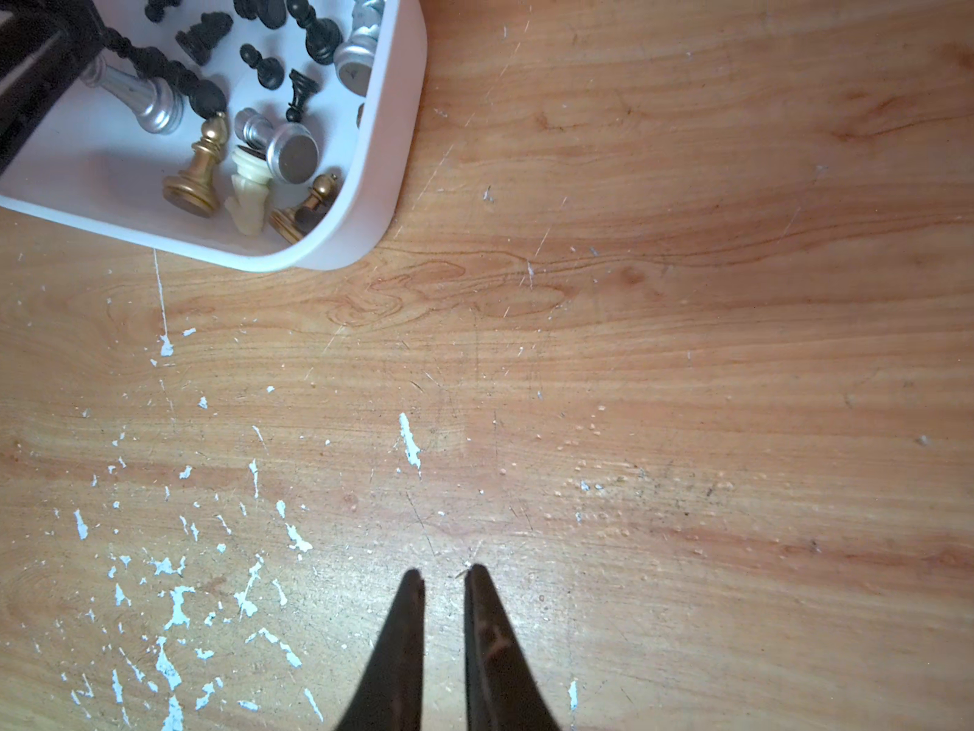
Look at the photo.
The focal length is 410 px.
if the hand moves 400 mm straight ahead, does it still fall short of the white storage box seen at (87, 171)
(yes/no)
no
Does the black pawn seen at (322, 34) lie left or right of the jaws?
My answer: left.
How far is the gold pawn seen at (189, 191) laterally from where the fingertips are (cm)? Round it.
Probably 15 cm to the left.
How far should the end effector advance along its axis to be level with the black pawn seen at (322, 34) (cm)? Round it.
Approximately 20 cm.
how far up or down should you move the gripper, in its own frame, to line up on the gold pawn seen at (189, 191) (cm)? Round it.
The gripper's vertical error to the gold pawn seen at (189, 191), expressed in its own frame, is 6 cm up.
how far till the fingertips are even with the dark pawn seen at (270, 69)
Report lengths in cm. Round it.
Looks like 21 cm.
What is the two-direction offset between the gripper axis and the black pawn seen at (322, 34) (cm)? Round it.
In the gripper's frame, pointing the fingers straight at the black pawn seen at (322, 34) calls for a shift of 7 cm to the left and 13 cm up.
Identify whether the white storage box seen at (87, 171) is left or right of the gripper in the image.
left
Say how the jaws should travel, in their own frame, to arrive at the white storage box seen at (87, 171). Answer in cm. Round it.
Move 24 cm to the left, 7 cm up and 23 cm forward.
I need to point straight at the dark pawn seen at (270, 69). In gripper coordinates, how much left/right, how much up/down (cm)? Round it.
The alignment correction needed for the dark pawn seen at (270, 69) in the gripper's own frame is 10 cm to the left and 12 cm up.
